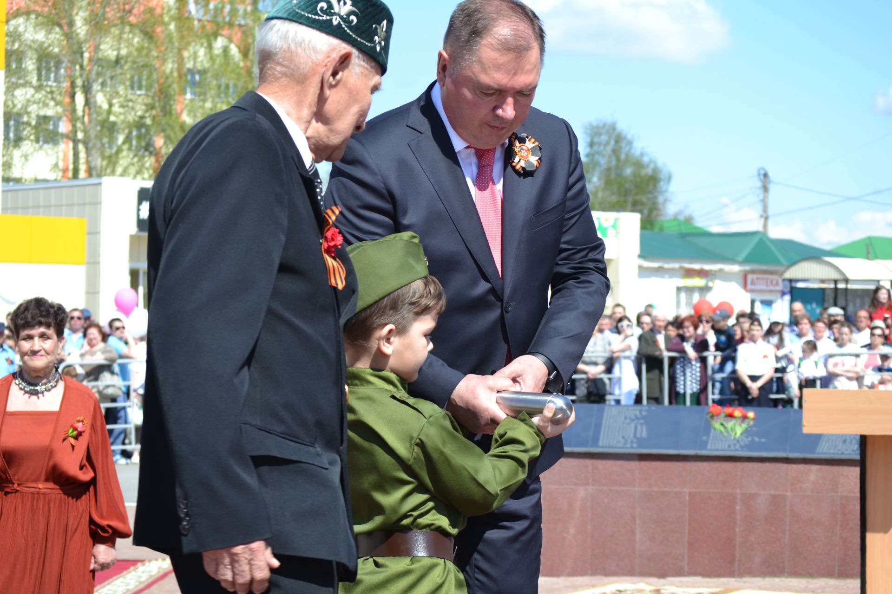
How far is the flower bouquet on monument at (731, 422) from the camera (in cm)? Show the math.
Endpoints: (707, 413), (754, 420)
Actual size ≈ 32.2 cm
Apparent size = sqrt((754 - 707)^2 + (420 - 413)^2) = 48 px
Focal length ≈ 1090 px
Distance = focal length * actual size / apparent size = 1090 * 32.2 / 48 = 731.2 cm
